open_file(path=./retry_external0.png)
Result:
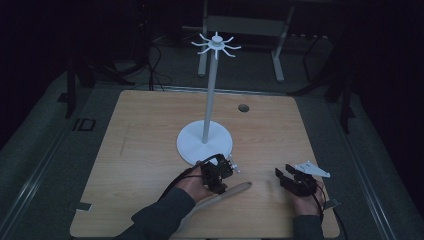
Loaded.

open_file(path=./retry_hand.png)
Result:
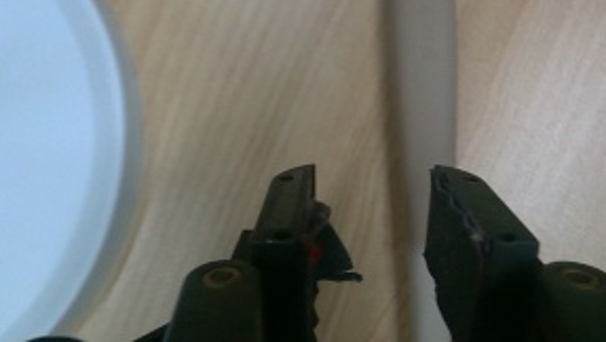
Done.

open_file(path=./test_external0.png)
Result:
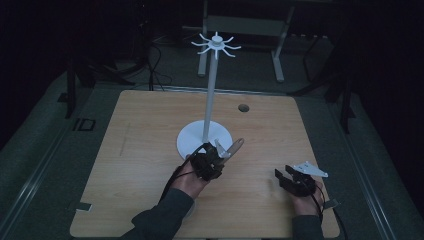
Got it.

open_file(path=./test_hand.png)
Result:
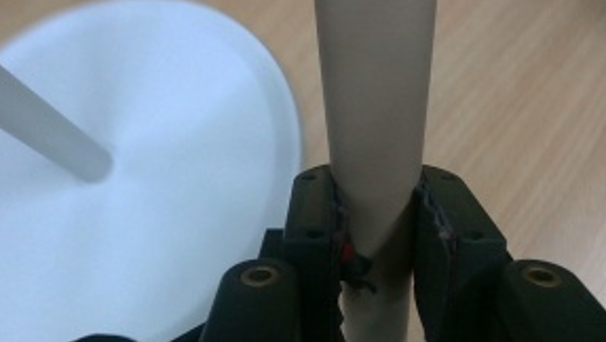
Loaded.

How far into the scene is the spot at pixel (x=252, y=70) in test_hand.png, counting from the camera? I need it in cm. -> 24.3
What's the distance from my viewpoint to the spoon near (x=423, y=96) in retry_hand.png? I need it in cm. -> 15.6
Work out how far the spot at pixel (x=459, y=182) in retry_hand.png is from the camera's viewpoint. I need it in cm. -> 9.2
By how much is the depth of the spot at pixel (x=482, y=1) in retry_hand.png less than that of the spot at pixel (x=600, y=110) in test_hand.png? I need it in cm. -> 4.2
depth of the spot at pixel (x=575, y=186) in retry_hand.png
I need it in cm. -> 16.0
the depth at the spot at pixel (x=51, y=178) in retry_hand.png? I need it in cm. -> 17.7
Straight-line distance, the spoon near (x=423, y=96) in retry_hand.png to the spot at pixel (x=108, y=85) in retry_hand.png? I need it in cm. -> 11.5
